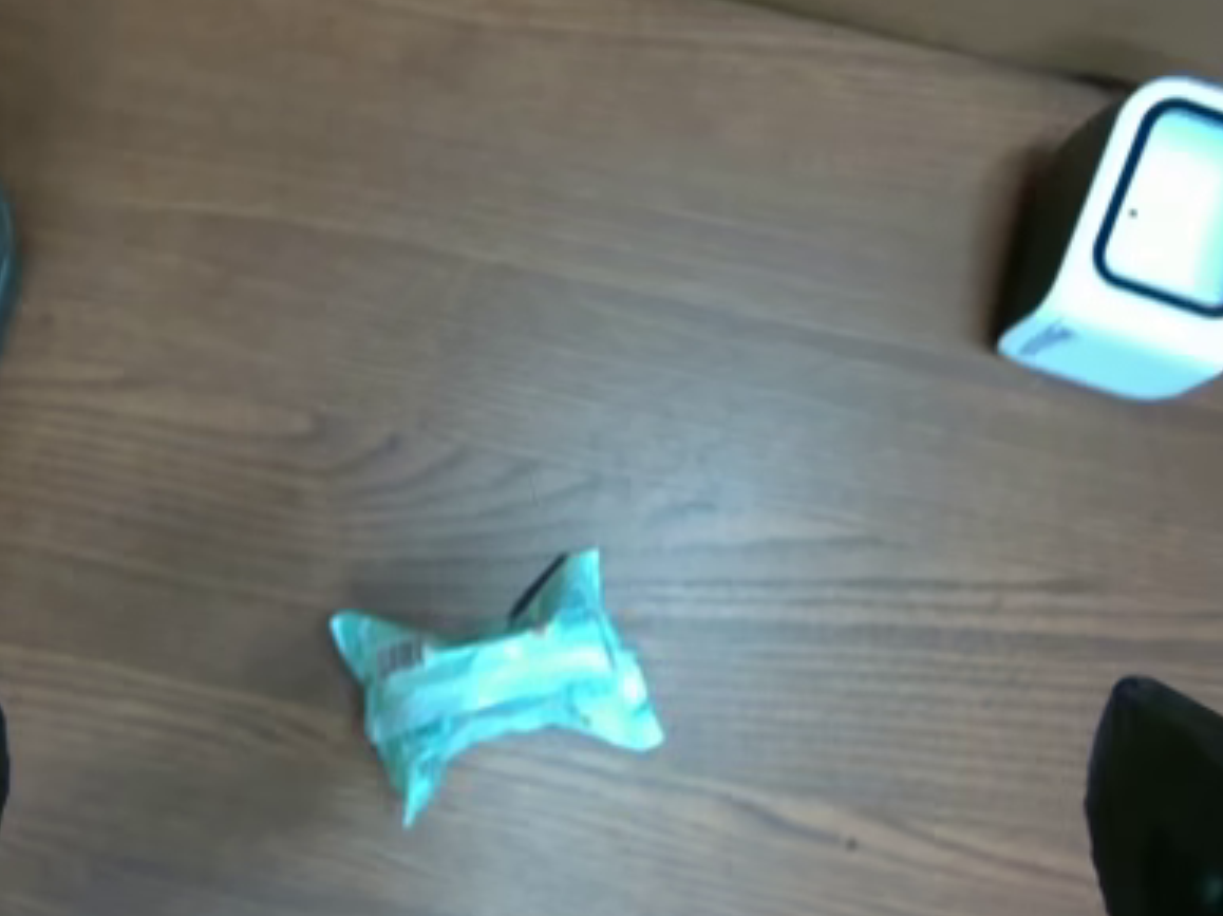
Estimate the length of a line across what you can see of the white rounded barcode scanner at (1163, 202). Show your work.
Real size ≈ 13.7 cm
Opposite edges: (1090, 385), (1210, 88)
Apparent size = √((1210 − 1090)² + (385 − 88)²) = 320 px
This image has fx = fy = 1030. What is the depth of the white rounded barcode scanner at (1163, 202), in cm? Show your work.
Depth = focal length × real size ÷ apparent size = 1030 × 13.7 ÷ 320 = 44.1 cm
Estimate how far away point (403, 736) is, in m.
0.41
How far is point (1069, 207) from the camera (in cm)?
46.5
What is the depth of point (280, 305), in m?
0.47
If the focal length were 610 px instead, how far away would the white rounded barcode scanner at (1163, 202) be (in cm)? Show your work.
Depth = focal length × real size ÷ apparent size = 610 × 13.7 ÷ 320 = 26.1 cm
